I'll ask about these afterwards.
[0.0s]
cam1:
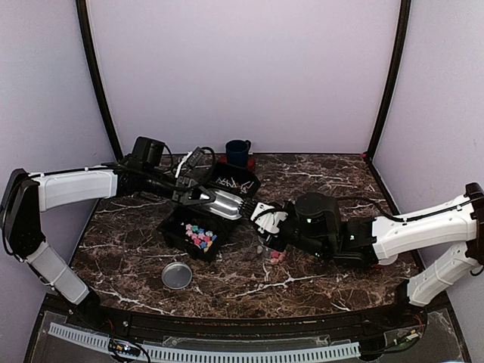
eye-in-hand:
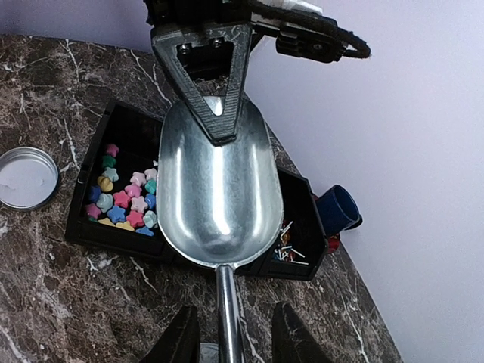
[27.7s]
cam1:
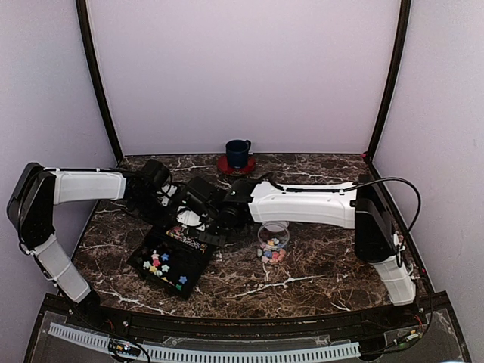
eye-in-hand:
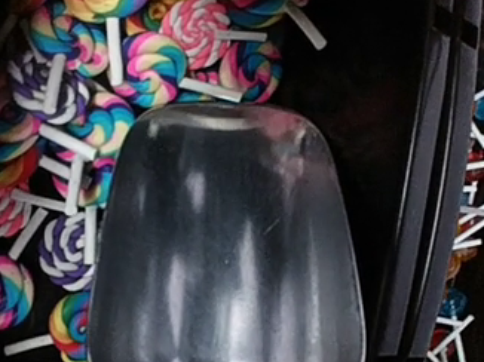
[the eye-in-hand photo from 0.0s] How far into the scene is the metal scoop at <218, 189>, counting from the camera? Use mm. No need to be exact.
166 millimetres
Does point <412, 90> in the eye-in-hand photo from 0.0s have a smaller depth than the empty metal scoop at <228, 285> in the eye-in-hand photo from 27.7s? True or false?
false
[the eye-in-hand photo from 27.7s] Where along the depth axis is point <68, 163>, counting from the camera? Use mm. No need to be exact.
142 millimetres
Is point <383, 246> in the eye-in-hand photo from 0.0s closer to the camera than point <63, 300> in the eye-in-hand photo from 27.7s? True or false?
false
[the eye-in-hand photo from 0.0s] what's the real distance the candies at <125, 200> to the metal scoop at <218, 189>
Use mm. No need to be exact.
183 millimetres
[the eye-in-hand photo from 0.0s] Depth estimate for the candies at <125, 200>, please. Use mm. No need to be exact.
298 millimetres
